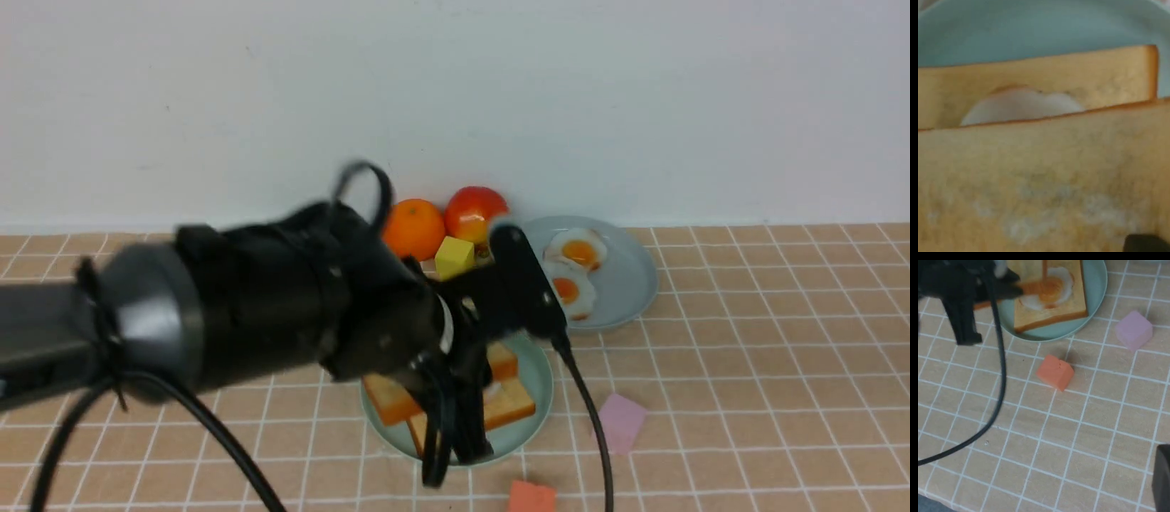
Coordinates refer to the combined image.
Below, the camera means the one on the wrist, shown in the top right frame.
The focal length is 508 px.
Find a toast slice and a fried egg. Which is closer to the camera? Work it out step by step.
Toast slice: pixel (1025, 230), depth: about 13.1 cm
Fried egg: pixel (1019, 103), depth: about 20.4 cm
Depths: 13.1 < 20.4
Closer to the camera: toast slice
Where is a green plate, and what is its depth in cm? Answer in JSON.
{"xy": [1014, 10], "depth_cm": 24.4}
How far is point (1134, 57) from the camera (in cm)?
19.6
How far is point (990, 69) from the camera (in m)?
0.216
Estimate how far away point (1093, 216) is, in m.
0.120
